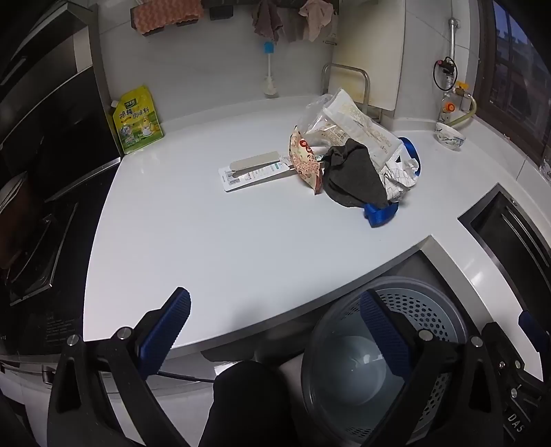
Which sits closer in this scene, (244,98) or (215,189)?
(215,189)

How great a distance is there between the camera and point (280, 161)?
1.068ft

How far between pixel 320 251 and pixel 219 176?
217 millimetres

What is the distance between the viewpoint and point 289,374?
0.367 meters

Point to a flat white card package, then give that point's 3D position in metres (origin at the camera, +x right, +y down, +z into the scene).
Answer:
[251,170], at (-0.037, -0.094, 0.320)

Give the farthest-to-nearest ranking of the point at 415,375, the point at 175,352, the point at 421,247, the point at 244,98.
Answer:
the point at 244,98 > the point at 421,247 > the point at 175,352 > the point at 415,375

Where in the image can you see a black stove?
[41, 206]

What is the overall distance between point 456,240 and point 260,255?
29.5 centimetres

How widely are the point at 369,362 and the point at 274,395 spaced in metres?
0.207

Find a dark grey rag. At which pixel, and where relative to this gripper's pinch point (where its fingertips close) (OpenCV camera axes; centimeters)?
(355, 175), offset (10.5, -10.7, 12.8)

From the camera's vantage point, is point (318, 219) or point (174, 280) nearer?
point (174, 280)

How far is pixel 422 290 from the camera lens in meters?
0.261

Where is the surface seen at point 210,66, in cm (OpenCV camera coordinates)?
(-18.3, -46.0, 43.8)

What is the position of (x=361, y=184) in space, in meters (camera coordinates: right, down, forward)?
(0.112, -0.061, 0.258)

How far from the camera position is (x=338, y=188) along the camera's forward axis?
281 millimetres

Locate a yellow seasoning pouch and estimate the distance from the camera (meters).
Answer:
(139,120), 0.440 meters

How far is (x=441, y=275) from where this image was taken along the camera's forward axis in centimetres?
25.6

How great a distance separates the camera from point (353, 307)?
11.74 inches

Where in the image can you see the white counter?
[207,241]

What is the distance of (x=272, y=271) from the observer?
8.63 inches

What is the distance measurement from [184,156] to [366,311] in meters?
0.443

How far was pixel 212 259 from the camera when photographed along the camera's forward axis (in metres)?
0.230
